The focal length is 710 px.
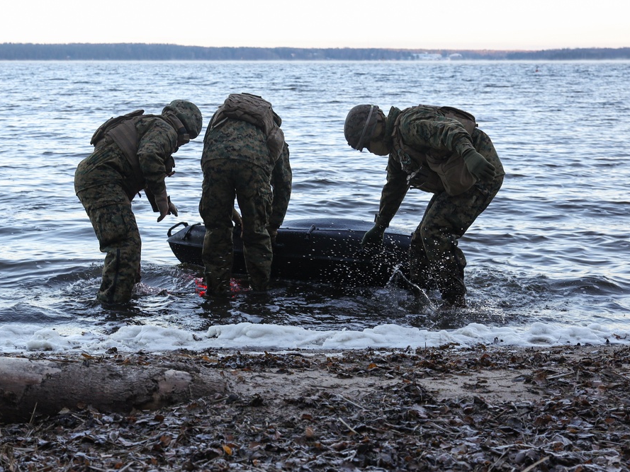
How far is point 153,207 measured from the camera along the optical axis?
677cm

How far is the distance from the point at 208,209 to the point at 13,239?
13.8 feet

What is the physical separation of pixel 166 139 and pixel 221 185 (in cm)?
65

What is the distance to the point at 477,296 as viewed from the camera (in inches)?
285

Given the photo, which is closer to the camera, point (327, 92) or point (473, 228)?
point (473, 228)

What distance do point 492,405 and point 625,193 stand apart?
415 inches

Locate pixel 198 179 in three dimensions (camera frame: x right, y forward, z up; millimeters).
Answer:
(-2372, 14439, 1157)

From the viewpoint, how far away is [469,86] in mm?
54535

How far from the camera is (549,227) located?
1052 centimetres

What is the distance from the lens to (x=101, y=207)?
21.1ft

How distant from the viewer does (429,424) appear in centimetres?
342

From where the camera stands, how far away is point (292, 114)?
92.2 feet

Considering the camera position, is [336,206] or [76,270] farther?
[336,206]

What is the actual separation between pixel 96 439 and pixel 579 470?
2111 mm

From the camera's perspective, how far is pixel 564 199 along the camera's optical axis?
494 inches

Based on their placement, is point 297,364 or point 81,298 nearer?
point 297,364

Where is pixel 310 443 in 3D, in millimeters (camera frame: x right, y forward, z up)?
(-23, 3237, -947)

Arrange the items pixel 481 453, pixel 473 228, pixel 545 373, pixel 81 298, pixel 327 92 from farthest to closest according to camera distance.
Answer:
pixel 327 92, pixel 473 228, pixel 81 298, pixel 545 373, pixel 481 453

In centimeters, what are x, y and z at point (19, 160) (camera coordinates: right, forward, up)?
(-684, 1628, 174)

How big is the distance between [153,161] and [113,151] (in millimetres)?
519

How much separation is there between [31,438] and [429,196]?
1039 centimetres

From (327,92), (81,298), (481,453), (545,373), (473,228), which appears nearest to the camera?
(481,453)

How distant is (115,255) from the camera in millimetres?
6565
